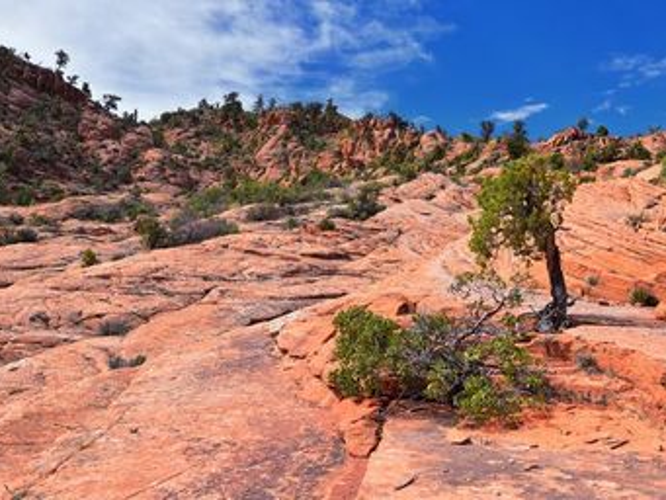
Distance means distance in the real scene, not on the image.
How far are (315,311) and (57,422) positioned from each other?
7.46 meters

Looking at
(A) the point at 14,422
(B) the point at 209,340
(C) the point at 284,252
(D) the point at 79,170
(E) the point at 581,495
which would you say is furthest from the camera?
(D) the point at 79,170

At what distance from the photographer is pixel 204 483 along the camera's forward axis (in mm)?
9582

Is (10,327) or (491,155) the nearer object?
(10,327)

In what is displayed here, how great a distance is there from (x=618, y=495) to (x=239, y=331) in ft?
42.9

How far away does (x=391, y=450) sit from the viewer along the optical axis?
990cm

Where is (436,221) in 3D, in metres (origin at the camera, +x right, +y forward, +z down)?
(5.13, 36.15, -1.39)

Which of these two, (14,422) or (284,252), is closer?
(14,422)

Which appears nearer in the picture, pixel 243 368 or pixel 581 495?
pixel 581 495

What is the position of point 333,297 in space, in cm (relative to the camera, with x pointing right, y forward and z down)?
(7, 2369, 150)

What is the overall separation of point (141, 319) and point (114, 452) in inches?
429

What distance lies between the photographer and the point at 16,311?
835 inches

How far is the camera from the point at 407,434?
1087 cm

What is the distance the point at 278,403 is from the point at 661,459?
6562 mm

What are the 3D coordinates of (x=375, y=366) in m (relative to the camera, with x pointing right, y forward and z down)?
(0.78, 12.93, 2.01)

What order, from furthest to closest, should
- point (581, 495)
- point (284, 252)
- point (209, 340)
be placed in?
point (284, 252) → point (209, 340) → point (581, 495)

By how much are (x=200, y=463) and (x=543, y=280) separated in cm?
1358

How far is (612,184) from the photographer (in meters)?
29.3

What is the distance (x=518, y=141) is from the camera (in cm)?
6878

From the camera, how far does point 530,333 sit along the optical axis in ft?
48.9

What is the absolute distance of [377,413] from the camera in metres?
12.2

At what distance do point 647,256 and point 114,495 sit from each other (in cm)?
1590

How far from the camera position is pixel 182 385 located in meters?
14.6
